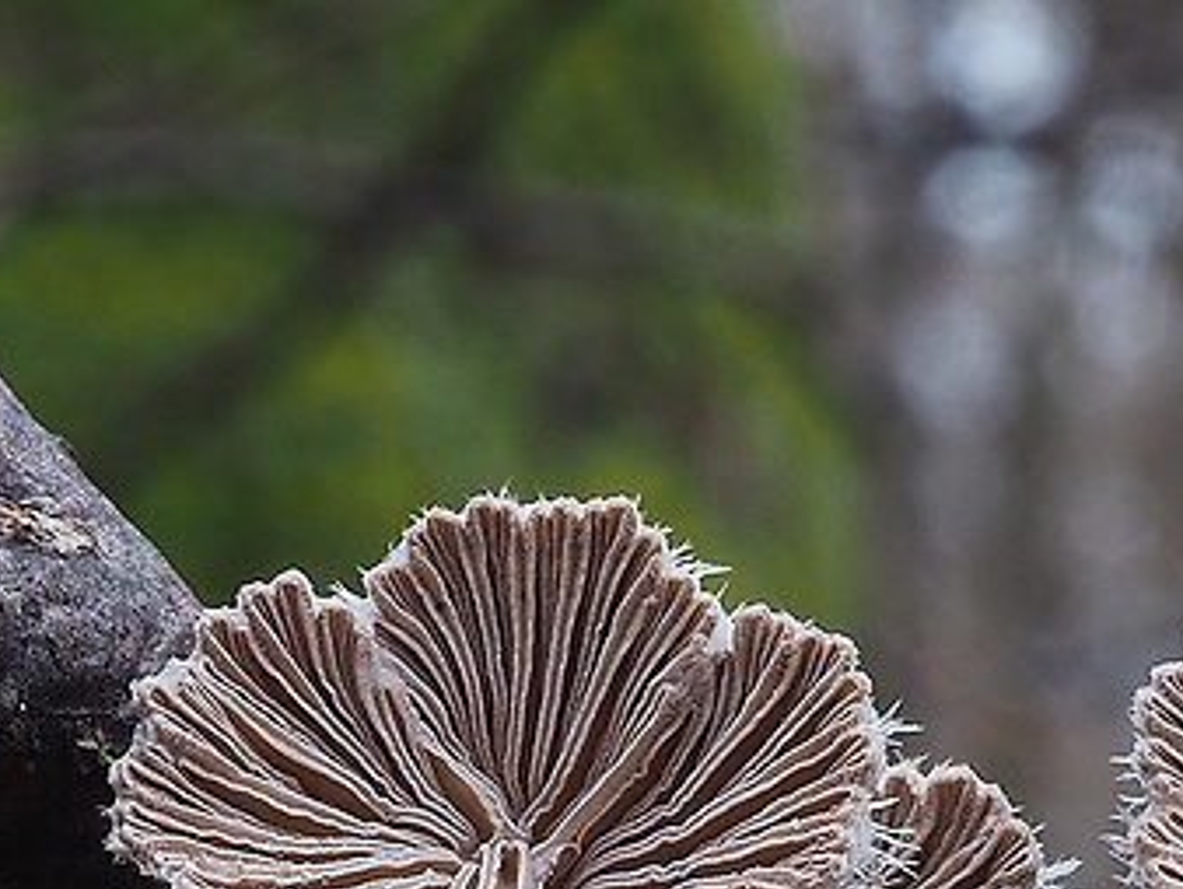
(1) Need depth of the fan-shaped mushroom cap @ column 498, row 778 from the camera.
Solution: It's 12.3 centimeters away.
